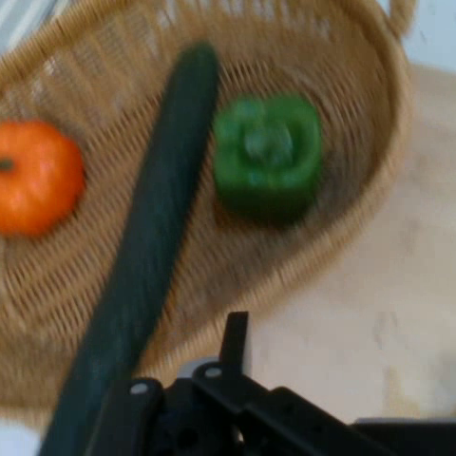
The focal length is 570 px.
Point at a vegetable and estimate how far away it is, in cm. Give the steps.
Location: (24, 168)
Edge pixels: (24, 122), (24, 234)
Size in the image = 234 − 122 = 112 px
Actual size ≈ 7.8 cm
Depth = focal length × actual size ÷ size in the image = 570 × 7.8 ÷ 112 = 39.7 cm
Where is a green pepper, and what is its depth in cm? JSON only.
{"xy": [269, 152], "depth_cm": 33.0}
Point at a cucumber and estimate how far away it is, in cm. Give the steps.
Location: (125, 317)
Edge pixels: (119, 248), (173, 267)
Size in the image = √((173 − 119)² + (267 − 248)²) = 57 px
Actual size ≈ 3.3 cm
Depth = focal length × actual size ÷ size in the image = 570 × 3.3 ÷ 57 = 33.0 cm
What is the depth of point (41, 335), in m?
0.388
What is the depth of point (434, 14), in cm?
44.1
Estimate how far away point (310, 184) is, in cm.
33.4
